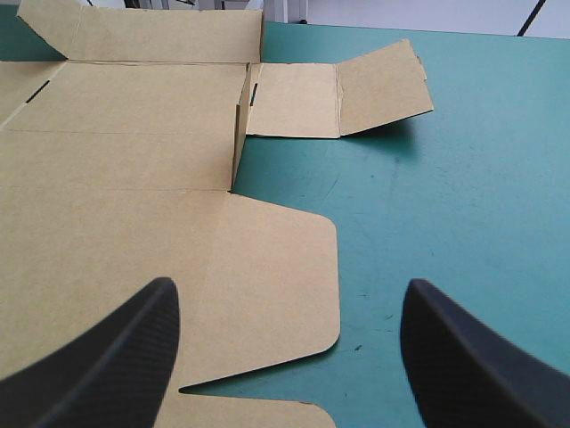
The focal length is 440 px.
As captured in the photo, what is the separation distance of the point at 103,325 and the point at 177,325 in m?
0.032

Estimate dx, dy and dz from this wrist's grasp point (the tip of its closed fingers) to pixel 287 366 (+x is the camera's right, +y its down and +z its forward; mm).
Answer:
(1, 77, 155)

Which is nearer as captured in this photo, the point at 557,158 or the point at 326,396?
the point at 326,396

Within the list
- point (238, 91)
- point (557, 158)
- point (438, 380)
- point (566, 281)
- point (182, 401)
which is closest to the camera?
point (438, 380)

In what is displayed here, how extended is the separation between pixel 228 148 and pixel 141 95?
0.527ft

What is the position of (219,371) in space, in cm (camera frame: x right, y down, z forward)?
(-4.0, 11.0, 27.4)

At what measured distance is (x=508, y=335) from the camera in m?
0.294

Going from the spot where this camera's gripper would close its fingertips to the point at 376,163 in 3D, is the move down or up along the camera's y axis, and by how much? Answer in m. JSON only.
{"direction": "up", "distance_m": 0.062}

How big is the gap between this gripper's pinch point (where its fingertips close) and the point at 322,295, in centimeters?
20.1

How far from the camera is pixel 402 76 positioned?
50.9cm

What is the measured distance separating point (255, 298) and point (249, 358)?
47 mm

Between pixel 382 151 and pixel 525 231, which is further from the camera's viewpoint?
pixel 382 151

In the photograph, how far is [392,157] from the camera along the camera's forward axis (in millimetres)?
445

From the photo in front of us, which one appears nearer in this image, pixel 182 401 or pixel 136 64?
pixel 182 401

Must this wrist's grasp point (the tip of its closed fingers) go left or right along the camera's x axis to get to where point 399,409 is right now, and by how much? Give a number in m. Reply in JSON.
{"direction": "right", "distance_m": 0.066}

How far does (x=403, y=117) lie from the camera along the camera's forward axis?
1.495 ft

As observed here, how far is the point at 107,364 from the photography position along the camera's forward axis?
7.8 centimetres

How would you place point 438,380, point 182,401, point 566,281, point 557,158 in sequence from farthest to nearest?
point 557,158
point 566,281
point 182,401
point 438,380

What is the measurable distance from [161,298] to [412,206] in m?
0.319

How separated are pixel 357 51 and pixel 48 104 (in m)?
0.412

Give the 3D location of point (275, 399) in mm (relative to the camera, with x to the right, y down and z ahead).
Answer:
(-5, 122, 262)

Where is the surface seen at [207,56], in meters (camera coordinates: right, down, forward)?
(-0.105, -0.189, 0.610)

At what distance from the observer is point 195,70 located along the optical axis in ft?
1.936

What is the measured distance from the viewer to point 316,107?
0.521 meters

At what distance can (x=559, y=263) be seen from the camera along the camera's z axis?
0.340m

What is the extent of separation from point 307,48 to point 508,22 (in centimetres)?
47.8

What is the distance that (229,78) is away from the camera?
57.5cm
